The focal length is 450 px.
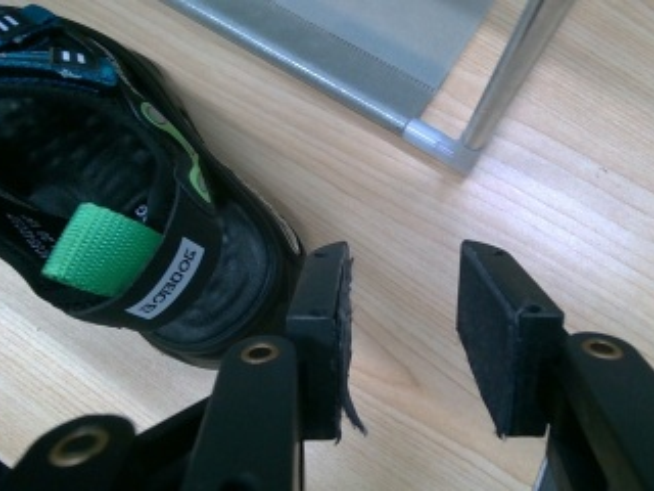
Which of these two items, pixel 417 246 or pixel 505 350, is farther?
pixel 417 246

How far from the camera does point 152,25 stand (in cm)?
23.1

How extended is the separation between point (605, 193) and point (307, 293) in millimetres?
175

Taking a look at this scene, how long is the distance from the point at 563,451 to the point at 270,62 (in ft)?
0.678

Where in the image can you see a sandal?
(111, 205)

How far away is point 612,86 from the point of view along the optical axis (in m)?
0.202

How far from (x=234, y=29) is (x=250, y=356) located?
196mm

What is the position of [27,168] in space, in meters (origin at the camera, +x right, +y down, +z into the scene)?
(-0.123, -0.032, 0.196)

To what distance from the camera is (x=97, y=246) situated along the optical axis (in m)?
0.109

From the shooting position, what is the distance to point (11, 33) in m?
0.168

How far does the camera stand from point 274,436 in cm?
5.4

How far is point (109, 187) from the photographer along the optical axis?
0.622 feet

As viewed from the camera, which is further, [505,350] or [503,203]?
[503,203]

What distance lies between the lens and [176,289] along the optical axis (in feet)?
0.423

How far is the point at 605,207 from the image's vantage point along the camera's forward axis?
7.55 inches

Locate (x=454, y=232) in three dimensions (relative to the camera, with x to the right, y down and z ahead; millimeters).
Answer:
(58, -6, 197)

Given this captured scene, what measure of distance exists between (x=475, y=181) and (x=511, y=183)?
1.7cm

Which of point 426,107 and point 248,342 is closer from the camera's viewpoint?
point 248,342
